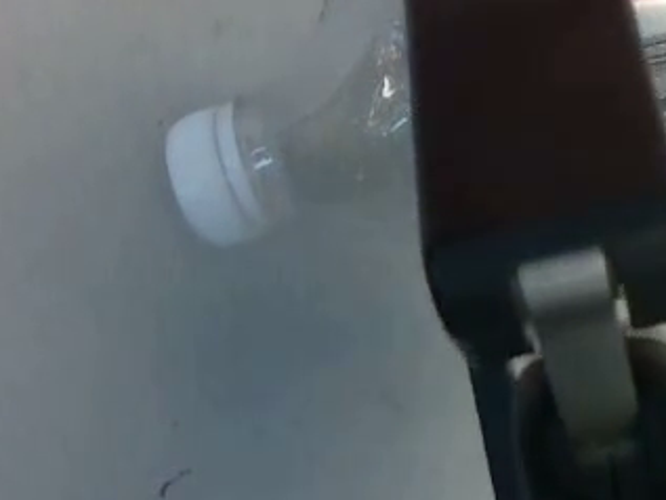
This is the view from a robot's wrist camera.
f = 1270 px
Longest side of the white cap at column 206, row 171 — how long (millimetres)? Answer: 31
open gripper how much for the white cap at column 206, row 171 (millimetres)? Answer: 18
